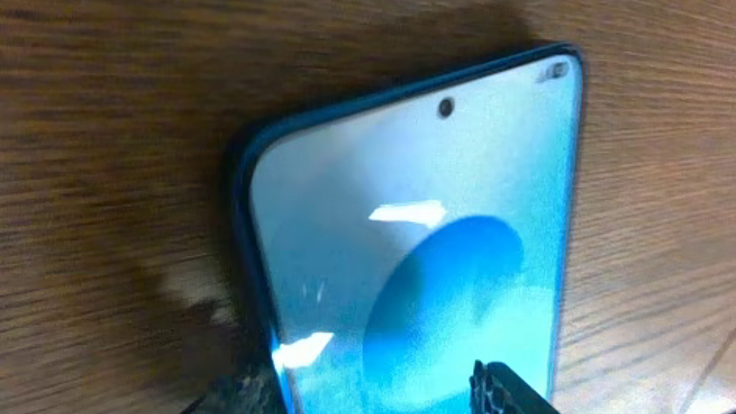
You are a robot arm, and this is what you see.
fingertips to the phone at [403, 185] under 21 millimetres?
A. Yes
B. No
B.

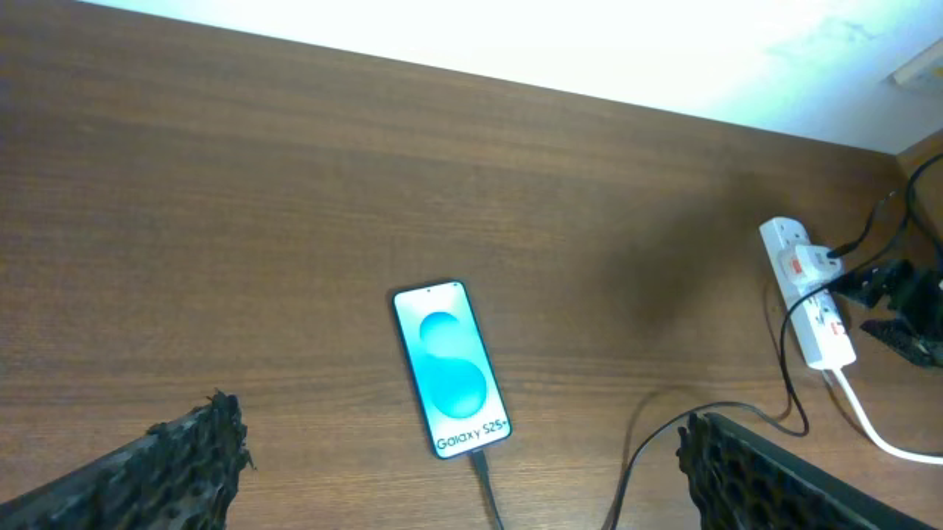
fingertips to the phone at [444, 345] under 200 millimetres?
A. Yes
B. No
B.

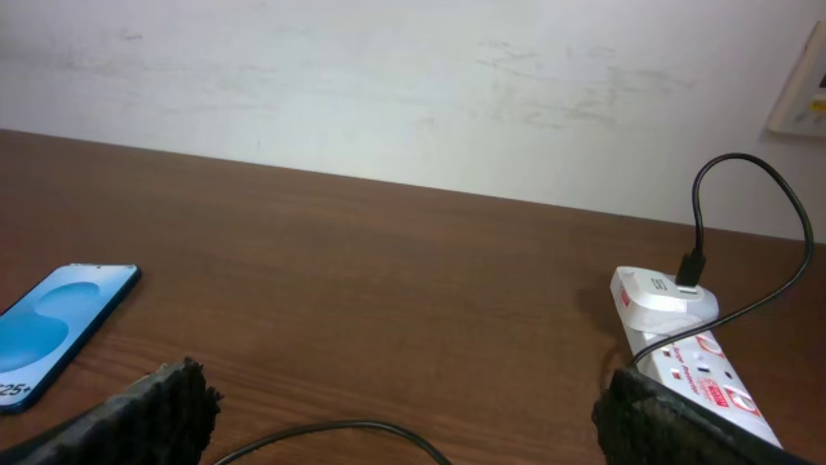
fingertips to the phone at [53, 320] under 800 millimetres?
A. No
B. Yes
B.

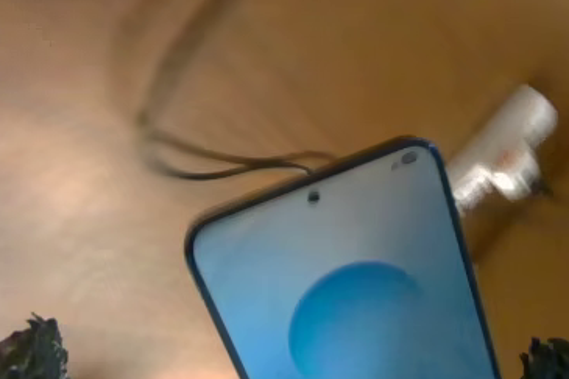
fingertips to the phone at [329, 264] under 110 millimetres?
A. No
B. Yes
B.

